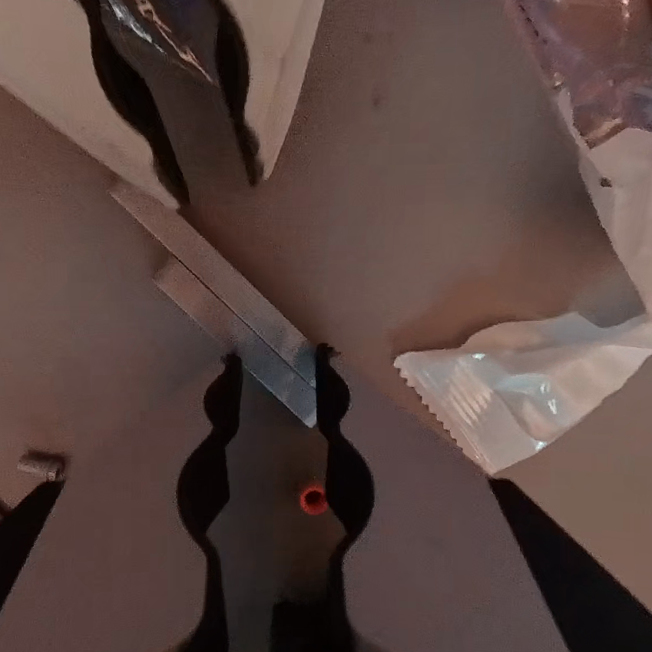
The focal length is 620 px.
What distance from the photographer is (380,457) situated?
0.10m

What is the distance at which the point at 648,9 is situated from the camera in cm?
15.9

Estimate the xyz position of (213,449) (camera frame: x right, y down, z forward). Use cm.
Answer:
(-1.9, 2.1, 9.9)

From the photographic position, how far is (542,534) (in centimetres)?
8.4

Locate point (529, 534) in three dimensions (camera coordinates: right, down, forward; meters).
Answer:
(0.028, 0.029, 0.084)

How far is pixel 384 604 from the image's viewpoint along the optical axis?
0.07 meters

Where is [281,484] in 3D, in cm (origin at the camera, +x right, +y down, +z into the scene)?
(-1.3, 4.4, 16.1)

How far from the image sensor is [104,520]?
0.08m

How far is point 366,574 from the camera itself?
0.246 ft

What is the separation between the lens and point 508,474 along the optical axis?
16.9cm

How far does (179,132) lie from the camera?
0.522ft

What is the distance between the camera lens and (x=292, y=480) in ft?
0.53
